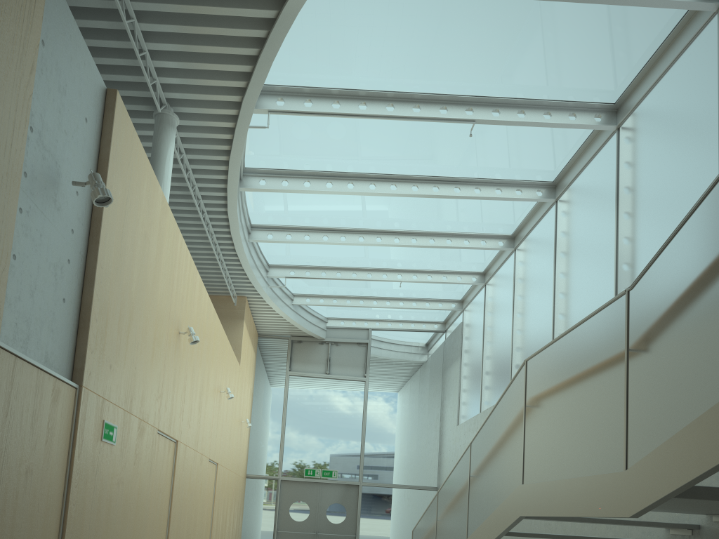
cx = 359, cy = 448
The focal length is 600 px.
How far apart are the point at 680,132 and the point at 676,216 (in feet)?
2.65

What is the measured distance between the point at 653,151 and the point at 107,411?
5810 millimetres

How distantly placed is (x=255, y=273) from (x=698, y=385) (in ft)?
30.1

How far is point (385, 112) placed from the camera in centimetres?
660

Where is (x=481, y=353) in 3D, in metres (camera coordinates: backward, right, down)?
(-11.87, 2.42, -1.88)

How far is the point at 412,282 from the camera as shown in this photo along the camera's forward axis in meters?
11.8

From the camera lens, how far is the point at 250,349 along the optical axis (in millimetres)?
13289

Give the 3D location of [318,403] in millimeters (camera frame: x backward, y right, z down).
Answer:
(-14806, -1020, -1112)

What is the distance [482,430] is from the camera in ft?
19.2

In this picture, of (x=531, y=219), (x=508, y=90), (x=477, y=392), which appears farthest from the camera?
(x=477, y=392)

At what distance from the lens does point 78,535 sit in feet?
13.0

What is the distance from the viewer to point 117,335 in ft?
14.5

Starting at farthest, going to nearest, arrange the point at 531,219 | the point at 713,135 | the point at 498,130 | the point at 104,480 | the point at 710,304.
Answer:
the point at 531,219 > the point at 498,130 > the point at 713,135 > the point at 104,480 > the point at 710,304

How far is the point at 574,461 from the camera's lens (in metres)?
3.79

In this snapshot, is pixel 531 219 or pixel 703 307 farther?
pixel 531 219

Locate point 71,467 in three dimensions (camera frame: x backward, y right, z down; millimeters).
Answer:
(-3769, -1821, 125)

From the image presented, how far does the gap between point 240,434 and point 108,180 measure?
8.75 m

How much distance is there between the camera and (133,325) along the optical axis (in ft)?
15.7

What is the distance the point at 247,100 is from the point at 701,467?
5436mm

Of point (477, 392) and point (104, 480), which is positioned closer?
point (104, 480)

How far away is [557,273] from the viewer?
8.32 meters

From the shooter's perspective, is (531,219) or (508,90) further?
(531,219)

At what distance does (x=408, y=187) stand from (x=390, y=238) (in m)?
1.70
